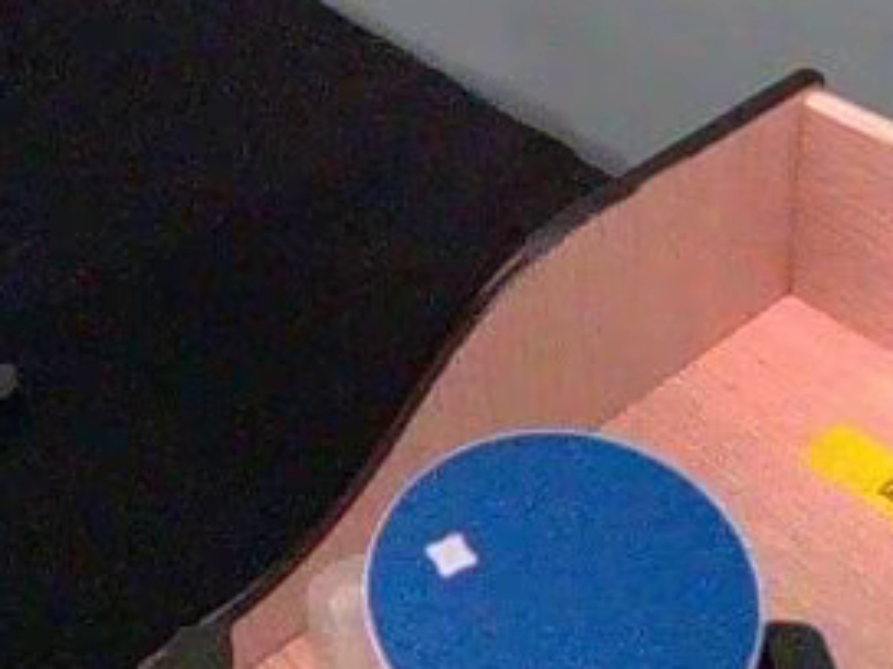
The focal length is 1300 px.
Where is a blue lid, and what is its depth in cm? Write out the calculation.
Pixel: (563, 605)
Opposite edges: (366, 601), (760, 601)
Size in pixels = 760 - 366 = 394 px
Real size ≈ 4.6 cm
Distance from the camera = focal length · real size / size in pixels = 1300 · 4.6 / 394 = 15.2 cm
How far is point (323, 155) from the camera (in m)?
0.520
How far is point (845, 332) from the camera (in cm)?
28.5
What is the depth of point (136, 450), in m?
0.404
